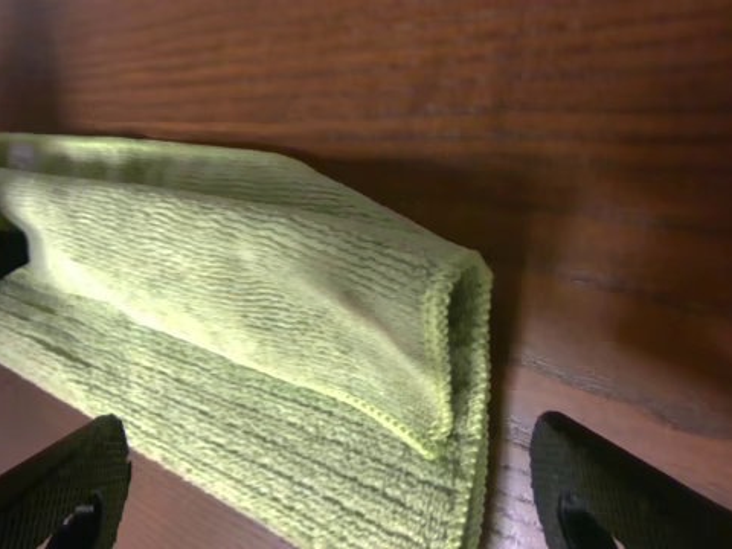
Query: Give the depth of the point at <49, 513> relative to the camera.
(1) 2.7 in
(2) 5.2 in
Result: (1)
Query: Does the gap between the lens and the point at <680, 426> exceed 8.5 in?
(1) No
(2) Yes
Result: (1)
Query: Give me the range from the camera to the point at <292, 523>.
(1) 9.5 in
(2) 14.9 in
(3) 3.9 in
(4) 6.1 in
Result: (4)
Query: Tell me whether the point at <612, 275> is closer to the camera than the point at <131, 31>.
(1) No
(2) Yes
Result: (2)
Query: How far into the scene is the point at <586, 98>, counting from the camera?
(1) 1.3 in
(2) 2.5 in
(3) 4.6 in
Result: (3)
